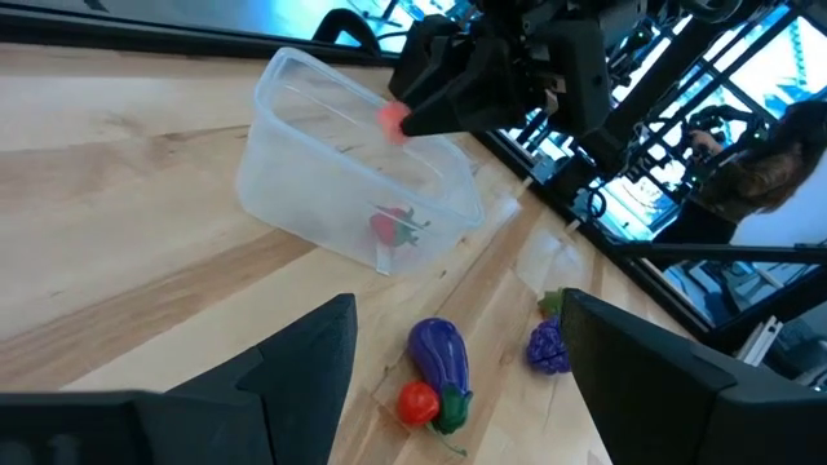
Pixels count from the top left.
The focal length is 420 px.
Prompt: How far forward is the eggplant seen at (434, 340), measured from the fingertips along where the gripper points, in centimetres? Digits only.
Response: 14.4

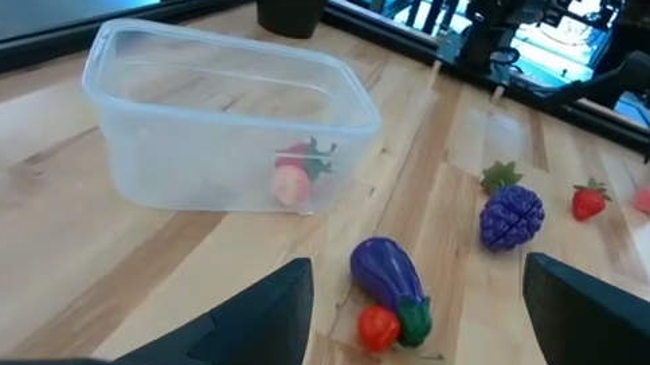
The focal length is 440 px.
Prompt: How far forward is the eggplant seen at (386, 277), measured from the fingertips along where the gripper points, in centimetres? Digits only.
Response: 14.2

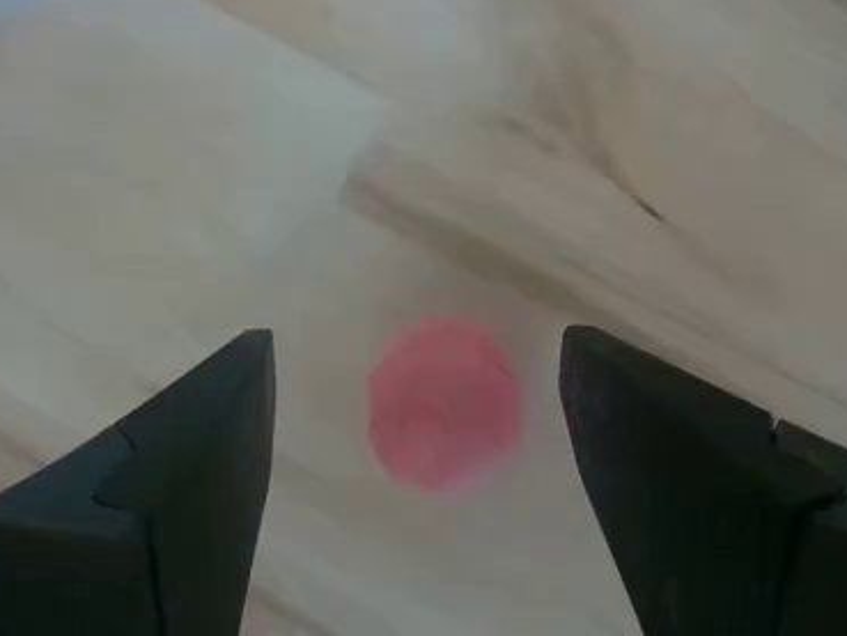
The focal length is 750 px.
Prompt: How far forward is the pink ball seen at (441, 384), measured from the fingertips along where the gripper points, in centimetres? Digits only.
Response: 2.9

